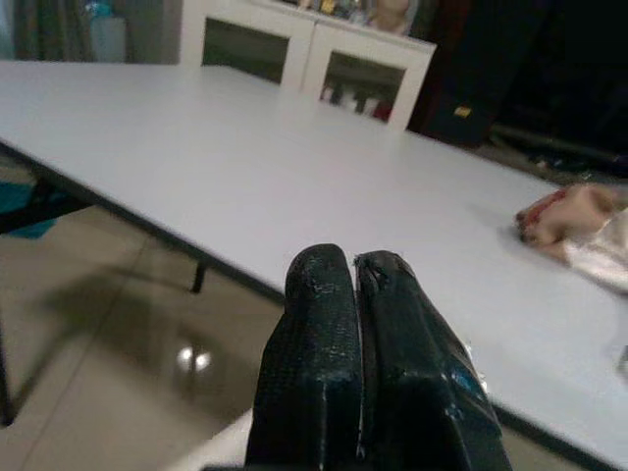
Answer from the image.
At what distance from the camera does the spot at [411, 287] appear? 2.9 inches.
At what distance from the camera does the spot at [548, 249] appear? 19.6 inches.
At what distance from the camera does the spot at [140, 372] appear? 37.5 inches.
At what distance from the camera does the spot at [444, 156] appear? 32.3 inches.
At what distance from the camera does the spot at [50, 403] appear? 33.2 inches.
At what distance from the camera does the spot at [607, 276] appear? 18.3 inches.
